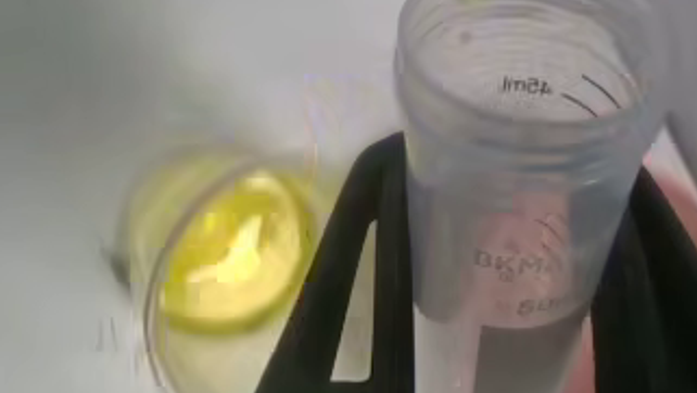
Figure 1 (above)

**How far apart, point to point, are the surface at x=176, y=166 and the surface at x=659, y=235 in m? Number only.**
0.212

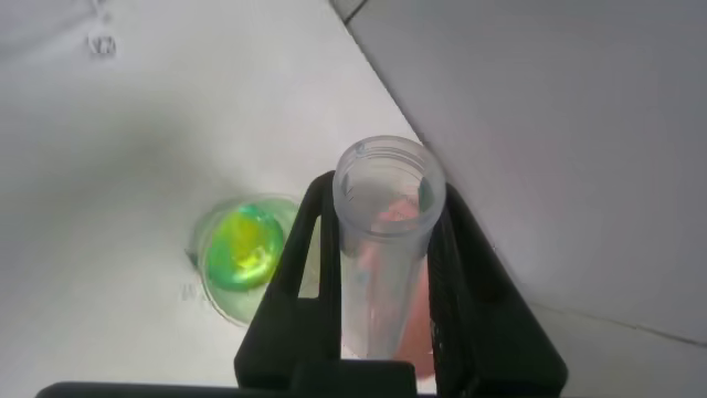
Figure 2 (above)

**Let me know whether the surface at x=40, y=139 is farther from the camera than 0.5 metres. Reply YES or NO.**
NO

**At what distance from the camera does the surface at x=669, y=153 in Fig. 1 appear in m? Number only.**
0.357

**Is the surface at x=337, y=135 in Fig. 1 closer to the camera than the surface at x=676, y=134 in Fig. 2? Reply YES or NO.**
NO

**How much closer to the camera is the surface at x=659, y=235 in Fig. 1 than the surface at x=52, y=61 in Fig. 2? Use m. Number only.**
0.155

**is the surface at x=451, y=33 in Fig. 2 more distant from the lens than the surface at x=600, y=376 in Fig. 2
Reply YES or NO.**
NO

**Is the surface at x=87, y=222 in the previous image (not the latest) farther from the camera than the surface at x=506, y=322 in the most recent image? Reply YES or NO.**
YES

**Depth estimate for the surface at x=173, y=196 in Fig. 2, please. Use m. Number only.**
0.283

